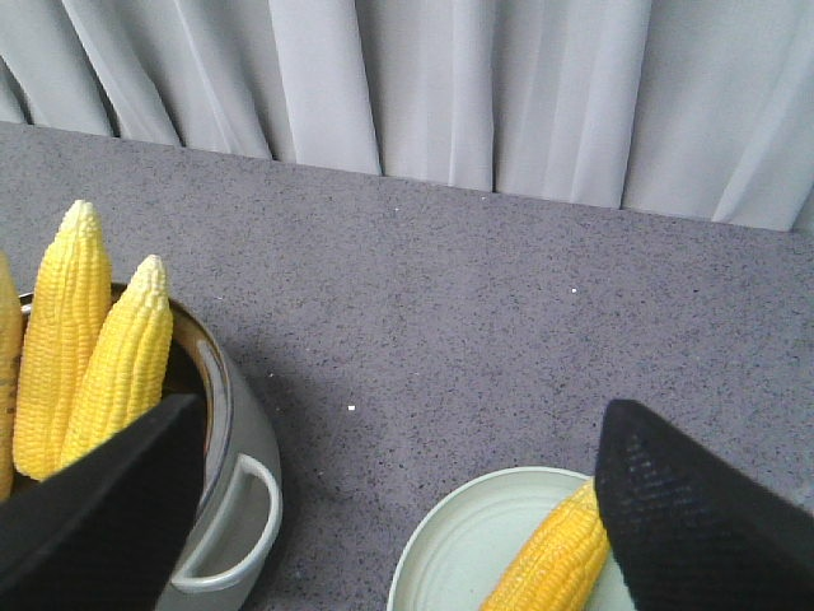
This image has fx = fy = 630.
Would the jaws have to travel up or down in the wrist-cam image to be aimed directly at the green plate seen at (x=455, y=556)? In the picture, down.
